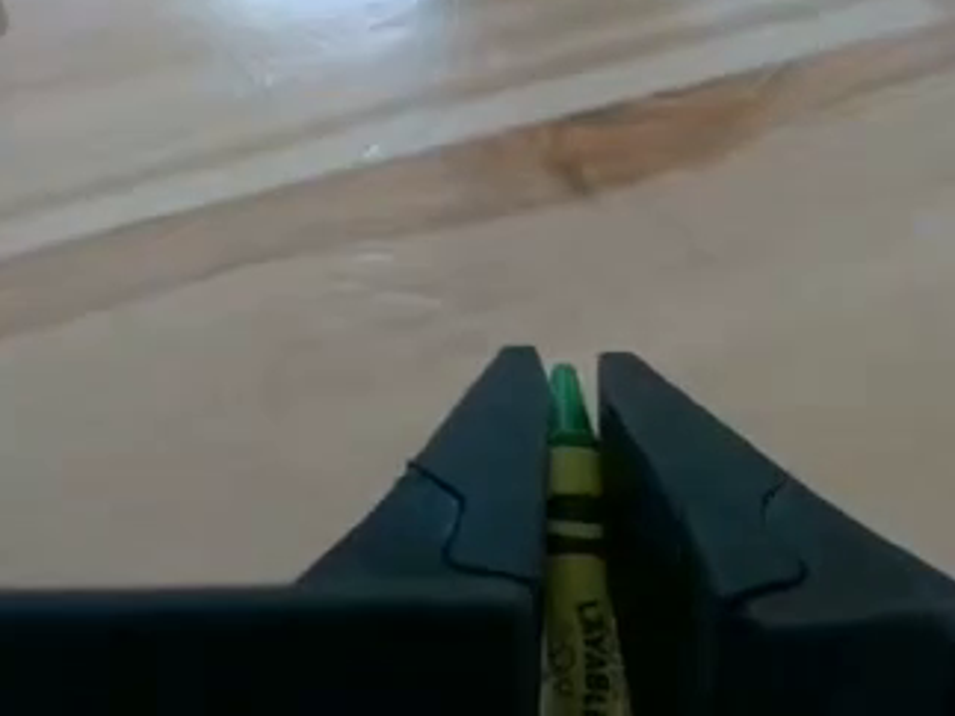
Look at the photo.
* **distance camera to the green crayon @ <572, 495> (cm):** 9.1
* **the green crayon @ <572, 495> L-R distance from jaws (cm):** left by 0.3
